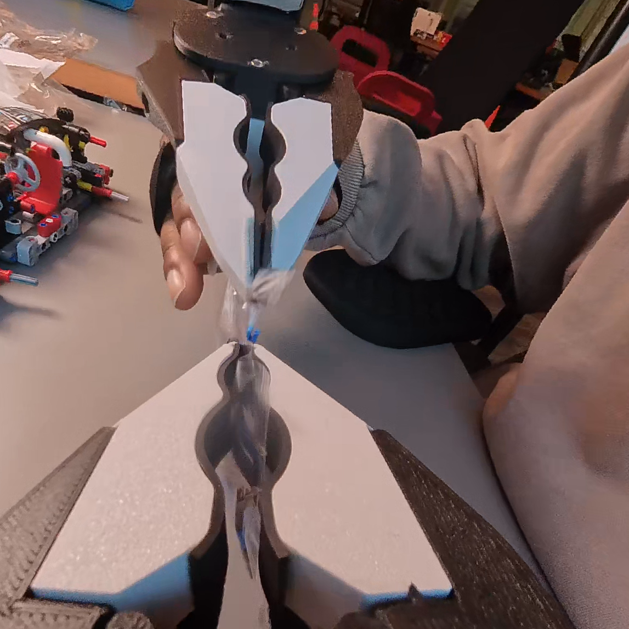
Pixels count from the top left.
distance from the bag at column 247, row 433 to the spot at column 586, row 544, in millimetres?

That's roughly 214 mm.

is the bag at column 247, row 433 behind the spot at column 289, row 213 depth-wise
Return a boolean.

False

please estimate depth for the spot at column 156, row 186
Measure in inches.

Depth: 7.9 in.

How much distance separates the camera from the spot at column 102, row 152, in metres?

It's 0.476 m away.

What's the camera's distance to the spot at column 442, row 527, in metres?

The spot at column 442, row 527 sits about 0.074 m away.

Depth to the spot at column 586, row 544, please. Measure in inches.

Somewhere near 9.2 in.

